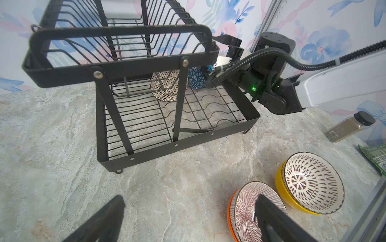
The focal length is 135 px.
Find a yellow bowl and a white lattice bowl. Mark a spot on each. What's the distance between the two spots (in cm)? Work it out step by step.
Yellow bowl: at (281, 188), depth ≈ 30.3 cm
White lattice bowl: at (311, 184), depth ≈ 31.9 cm
Difference in the image plane ≈ 8.2 cm
Depth difference = 31.9 - 30.3 = 1.6 cm
Total distance = √(difference in the image plane² + depth difference²) = √(8.2² + 1.6²) = 8.4 cm
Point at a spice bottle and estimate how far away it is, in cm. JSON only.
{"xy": [349, 128], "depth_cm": 41.5}
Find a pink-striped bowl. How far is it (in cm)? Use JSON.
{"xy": [244, 209], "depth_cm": 28.1}
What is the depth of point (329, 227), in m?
0.31
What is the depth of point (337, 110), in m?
0.56
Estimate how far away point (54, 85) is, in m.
0.13
